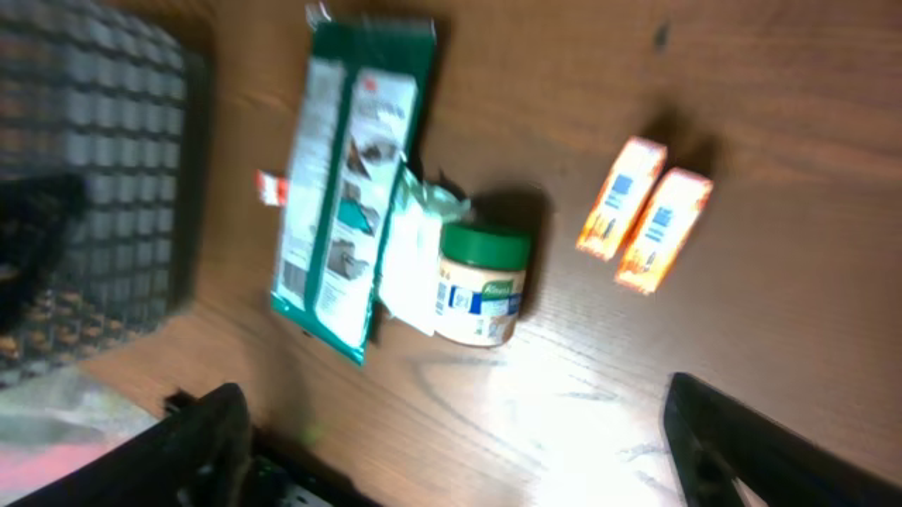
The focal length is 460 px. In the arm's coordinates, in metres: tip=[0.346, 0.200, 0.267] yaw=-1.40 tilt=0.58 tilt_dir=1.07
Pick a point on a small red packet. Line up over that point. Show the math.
Small red packet: pixel (678, 202)
Spot straight below the gripper: (617, 272)
Offset right in the picture ≈ 0.039 m
Offset up in the picture ≈ 0.050 m
Picture right, in the arm's axes = (cos(yaw), sin(yaw)) = (cos(-1.40), sin(-1.40)) = (0.170, -0.985)
Picture up, in the arm's axes = (-sin(yaw), cos(yaw)) = (0.985, 0.170)
Move = offset right × picture right + offset up × picture up = 0.039 × (0.170, -0.985) + 0.050 × (0.985, 0.170) = (0.056, -0.030) m
Target = tip + move = (0.346, 0.200) + (0.056, -0.030) = (0.402, 0.170) m
Distance to move = √(0.056² + (-0.030)²) = 0.064 m
Lined up to begin with (within 0.02 m)? 0.064 ≥ 0.02, so no
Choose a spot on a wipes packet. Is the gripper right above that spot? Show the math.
Wipes packet: pixel (371, 55)
Spot straight below the gripper: (617, 272)
Offset right in the picture ≈ -0.196 m
Offset up in the picture ≈ 0.174 m
Picture right, in the arm's axes = (cos(yaw), sin(yaw)) = (cos(-1.40), sin(-1.40)) = (0.170, -0.985)
Picture up, in the arm's axes = (-sin(yaw), cos(yaw)) = (0.985, 0.170)
Move = offset right × picture right + offset up × picture up = -0.196 × (0.170, -0.985) + 0.174 × (0.985, 0.170) = (0.138, 0.223) m
Target = tip + move = (0.346, 0.200) + (0.138, 0.223) = (0.484, 0.423) m
Distance to move = √(0.138² + 0.223²) = 0.262 m
Lined up (within 0.02 m)? 0.262 ≥ 0.02, so no
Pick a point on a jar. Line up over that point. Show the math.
Jar: pixel (484, 259)
Spot straight below the gripper: (617, 272)
Offset right in the picture ≈ -0.079 m
Offset up in the picture ≈ 0.011 m
Picture right, in the arm's axes = (cos(yaw), sin(yaw)) = (cos(-1.40), sin(-1.40)) = (0.170, -0.985)
Picture up, in the arm's axes = (-sin(yaw), cos(yaw)) = (0.985, 0.170)
Move = offset right × picture right + offset up × picture up = -0.079 × (0.170, -0.985) + 0.011 × (0.985, 0.170) = (-0.003, 0.080) m
Target = tip + move = (0.346, 0.200) + (-0.003, 0.080) = (0.343, 0.280) m
Distance to move = √((-0.003)² + 0.080²) = 0.080 m
Lined up to begin with (within 0.02 m)? 0.080 ≥ 0.02, so no
